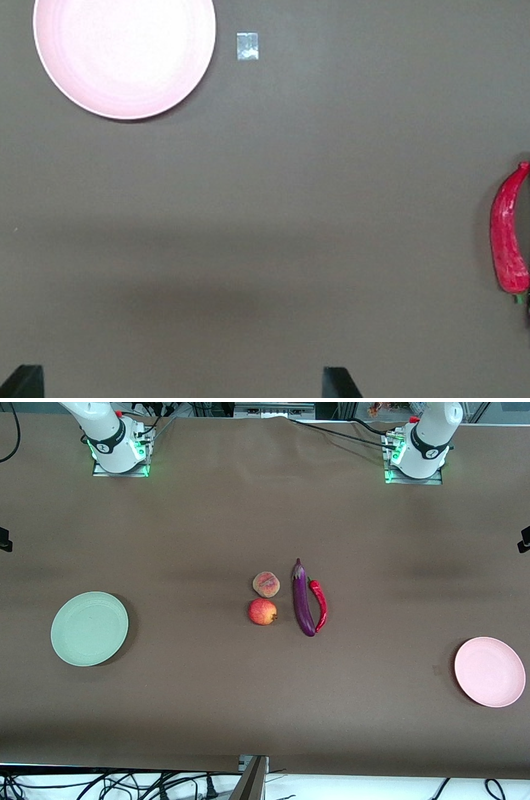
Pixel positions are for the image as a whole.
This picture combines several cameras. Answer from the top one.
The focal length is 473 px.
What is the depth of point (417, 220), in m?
0.573
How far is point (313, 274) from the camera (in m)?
0.580
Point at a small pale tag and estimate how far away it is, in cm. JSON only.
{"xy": [248, 47], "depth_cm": 53.9}
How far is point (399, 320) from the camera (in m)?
0.591
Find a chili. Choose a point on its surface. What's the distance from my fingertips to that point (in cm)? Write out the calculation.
Where the fingertips would meet: pixel (184, 377), depth ≈ 16.4 cm
Chili: pixel (510, 244), depth ≈ 56.3 cm
Forward = object depth − fingertip depth = 56.3 − 16.4 = 39.9 cm
Right of the fingertips ≈ 36.7 cm
Down from the fingertips ≈ -0.6 cm
Distance = √(forward² + right² + down²) = √(39.9² + 36.7² + (-0.6)²) = 54.2 cm
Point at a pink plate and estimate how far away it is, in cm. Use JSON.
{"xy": [125, 25], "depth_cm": 52.9}
